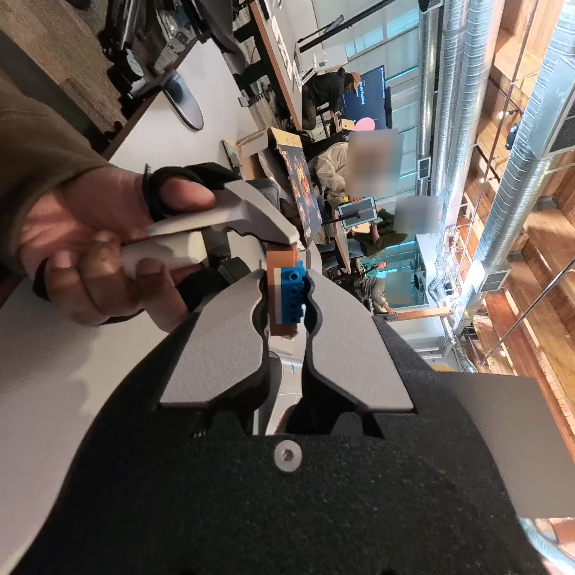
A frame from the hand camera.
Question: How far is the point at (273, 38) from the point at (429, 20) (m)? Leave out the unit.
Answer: 5.613

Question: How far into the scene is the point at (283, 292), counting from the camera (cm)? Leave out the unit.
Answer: 11.7

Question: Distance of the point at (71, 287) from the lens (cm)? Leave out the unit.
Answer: 12.9

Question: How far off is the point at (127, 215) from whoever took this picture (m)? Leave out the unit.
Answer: 0.150

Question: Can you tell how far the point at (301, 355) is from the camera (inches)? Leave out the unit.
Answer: 24.0

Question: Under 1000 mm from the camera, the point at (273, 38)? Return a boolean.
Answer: False

